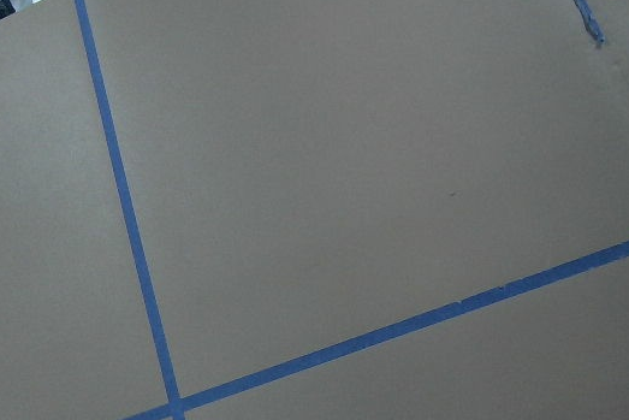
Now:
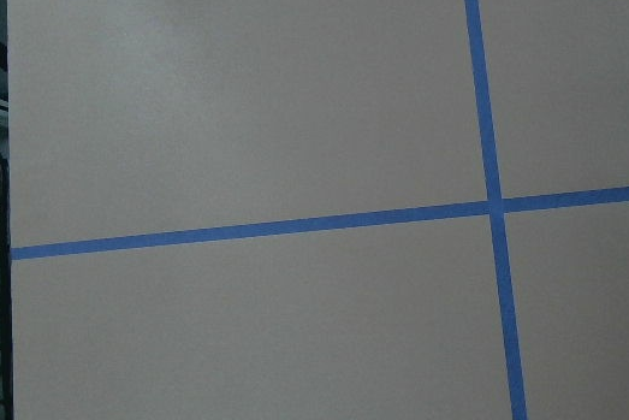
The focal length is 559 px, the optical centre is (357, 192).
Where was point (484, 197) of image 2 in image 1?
[164, 401]
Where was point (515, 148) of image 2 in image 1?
[188, 346]
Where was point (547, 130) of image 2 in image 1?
[211, 324]
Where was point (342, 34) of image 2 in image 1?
[36, 271]
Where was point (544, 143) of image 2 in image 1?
[210, 337]
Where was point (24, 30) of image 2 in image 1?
out of view
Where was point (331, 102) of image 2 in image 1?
[34, 336]
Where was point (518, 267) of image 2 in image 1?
out of view
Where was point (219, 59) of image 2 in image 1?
out of view
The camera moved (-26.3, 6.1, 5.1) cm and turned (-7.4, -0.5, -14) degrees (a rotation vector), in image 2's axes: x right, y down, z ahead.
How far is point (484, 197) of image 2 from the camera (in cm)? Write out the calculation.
In image 1: (164, 401)
Lens distortion: small
With the camera's turn undone = (164, 401) rotated by (7.4, 0.5, 14) degrees = (141, 273)
Parallax in x = 141 - 484 = -343 px
Pixels from centre = 141 - 357 = -216 px
Depth = (focal length * move right - pixels from centre * move ahead) / parallax = (559 * (-26.3) - (-216) * 5.1) / (-343) = (-14701.7 - (-1101.6)) / (-343) = -13600.1 / (-343) = 39.7 cm
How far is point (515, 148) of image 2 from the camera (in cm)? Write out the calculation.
In image 1: (188, 346)
Lens distortion: small
With the camera's turn undone = (188, 346) rotated by (7.4, 0.5, 14) degrees = (174, 228)
Parallax in x = 174 - 515 = -341 px
Pixels from centre = 174 - 357 = -183 px
Depth = (focal length * move right - pixels from centre * move ahead) / parallax = (559 * (-26.3) - (-183) * 5.1) / (-341) = (-14701.7 - (-933.3)) / (-341) = -13768.4 / (-341) = 40.4 cm
